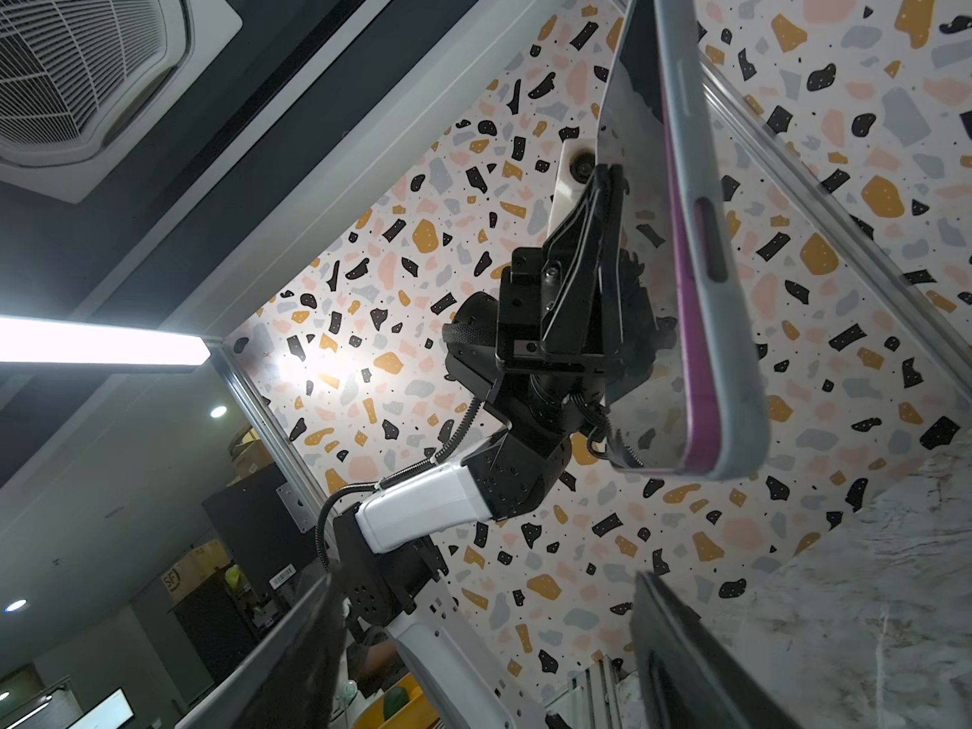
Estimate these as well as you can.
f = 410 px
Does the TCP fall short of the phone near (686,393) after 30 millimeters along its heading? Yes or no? No
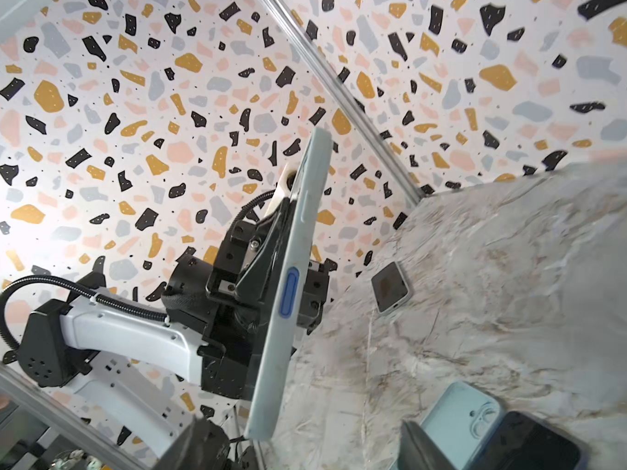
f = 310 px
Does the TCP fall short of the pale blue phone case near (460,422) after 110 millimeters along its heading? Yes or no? Yes
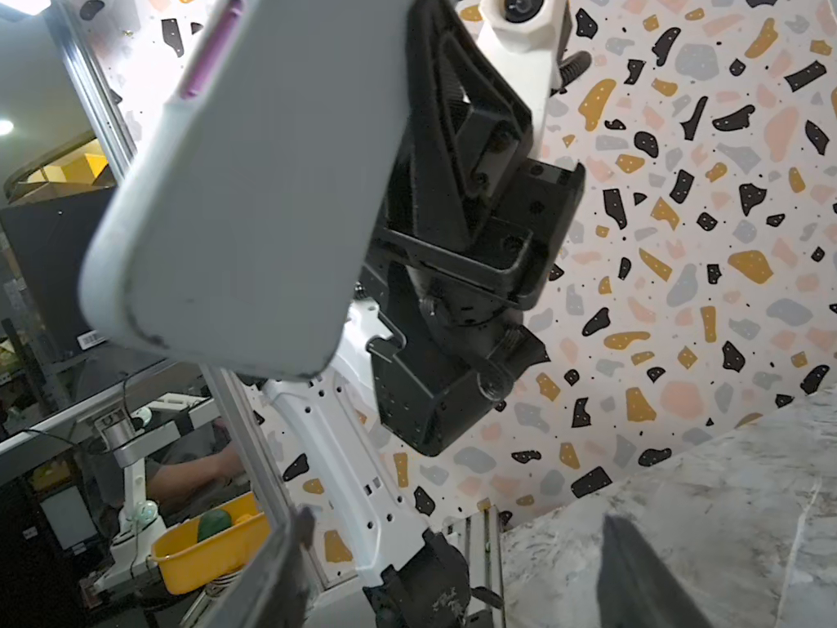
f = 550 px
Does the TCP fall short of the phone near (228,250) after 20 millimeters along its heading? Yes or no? Yes
